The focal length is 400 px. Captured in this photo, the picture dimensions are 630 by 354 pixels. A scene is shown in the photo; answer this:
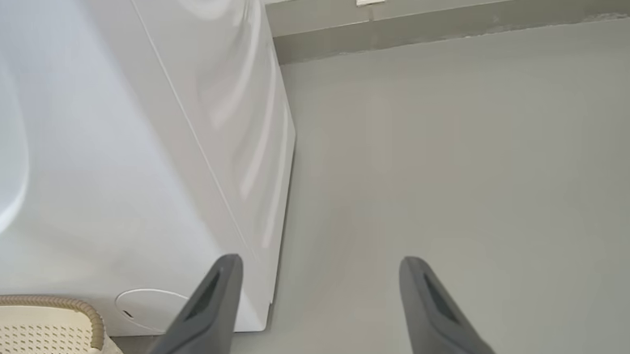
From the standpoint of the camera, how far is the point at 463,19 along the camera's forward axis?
3.070ft

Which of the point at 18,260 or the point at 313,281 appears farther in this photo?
the point at 313,281

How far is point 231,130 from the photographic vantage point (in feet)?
1.364

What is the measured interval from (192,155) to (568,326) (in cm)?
40.8

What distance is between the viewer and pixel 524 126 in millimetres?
660

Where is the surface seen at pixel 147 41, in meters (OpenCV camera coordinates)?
(-0.113, -0.091, 0.271)

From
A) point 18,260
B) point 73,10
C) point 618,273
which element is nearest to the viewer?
point 73,10

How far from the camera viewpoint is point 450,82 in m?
0.814

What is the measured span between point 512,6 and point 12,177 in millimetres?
985

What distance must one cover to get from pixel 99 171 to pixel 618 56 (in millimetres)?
912

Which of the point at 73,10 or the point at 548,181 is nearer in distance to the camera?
the point at 73,10

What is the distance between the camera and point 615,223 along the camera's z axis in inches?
18.93

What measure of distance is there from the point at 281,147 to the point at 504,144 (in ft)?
1.166

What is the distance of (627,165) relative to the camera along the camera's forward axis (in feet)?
1.799

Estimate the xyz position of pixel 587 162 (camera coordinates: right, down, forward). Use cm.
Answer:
(39.3, -1.9, 56.8)

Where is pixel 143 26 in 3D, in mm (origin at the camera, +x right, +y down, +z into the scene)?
(-114, -100, 268)

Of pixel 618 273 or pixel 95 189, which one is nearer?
pixel 95 189

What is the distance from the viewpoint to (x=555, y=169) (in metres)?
0.572

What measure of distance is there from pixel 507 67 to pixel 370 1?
0.381m

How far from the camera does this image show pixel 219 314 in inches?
3.28

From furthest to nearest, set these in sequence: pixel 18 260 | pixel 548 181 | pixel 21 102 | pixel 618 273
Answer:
pixel 548 181, pixel 618 273, pixel 18 260, pixel 21 102

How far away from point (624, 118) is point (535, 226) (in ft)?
0.945

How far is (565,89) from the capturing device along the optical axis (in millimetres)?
719
